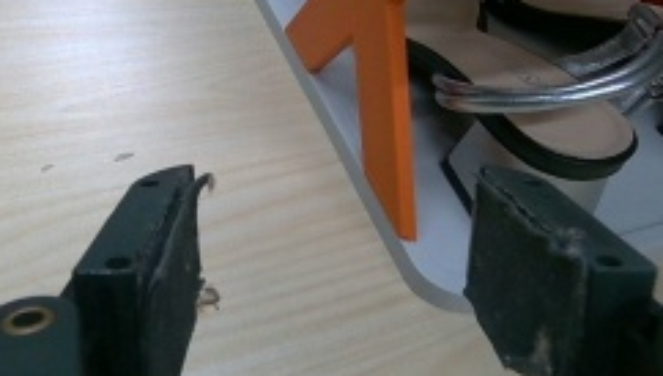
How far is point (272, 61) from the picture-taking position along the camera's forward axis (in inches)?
12.55

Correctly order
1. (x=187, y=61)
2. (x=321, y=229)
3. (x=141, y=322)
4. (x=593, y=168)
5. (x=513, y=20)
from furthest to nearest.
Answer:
1. (x=513, y=20)
2. (x=187, y=61)
3. (x=321, y=229)
4. (x=593, y=168)
5. (x=141, y=322)

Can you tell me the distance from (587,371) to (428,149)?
0.674 feet

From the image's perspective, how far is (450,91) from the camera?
0.220 metres

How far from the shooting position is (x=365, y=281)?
239 mm

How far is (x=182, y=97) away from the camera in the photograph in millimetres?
290

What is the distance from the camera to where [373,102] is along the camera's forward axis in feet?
0.779

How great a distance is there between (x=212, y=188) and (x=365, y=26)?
94 millimetres

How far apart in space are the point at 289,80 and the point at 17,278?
16.2 centimetres

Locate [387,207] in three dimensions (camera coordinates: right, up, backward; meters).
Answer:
(0.022, -0.008, -0.246)

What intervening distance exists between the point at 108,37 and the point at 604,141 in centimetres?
24.6

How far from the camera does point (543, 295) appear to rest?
84mm

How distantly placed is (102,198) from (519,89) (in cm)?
16.8

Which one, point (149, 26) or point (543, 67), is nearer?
point (543, 67)

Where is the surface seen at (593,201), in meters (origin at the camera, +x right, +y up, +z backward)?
(0.102, -0.005, -0.240)

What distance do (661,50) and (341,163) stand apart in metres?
0.133

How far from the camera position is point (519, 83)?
9.23 inches

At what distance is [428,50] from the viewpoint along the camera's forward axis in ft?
0.880

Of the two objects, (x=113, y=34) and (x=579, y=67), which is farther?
(x=113, y=34)

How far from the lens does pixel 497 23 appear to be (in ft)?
1.164

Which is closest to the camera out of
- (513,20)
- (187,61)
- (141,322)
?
(141,322)

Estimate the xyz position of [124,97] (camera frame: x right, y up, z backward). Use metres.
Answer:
(-0.102, 0.044, -0.284)

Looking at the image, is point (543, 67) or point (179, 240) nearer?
point (179, 240)
